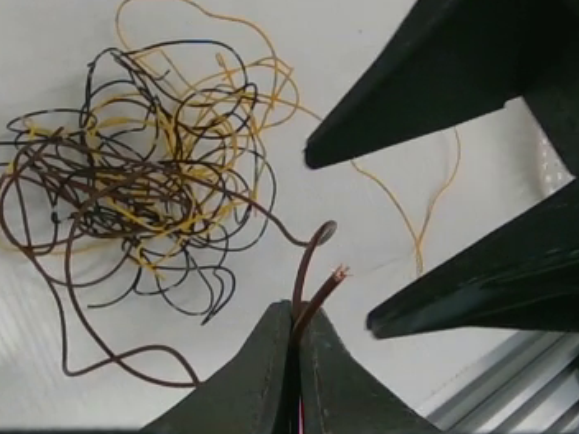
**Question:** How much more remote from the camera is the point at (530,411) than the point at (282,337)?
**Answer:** 38.6 centimetres

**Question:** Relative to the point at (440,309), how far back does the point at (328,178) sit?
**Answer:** 28.0 centimetres

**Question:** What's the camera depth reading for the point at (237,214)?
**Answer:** 40.6 centimetres

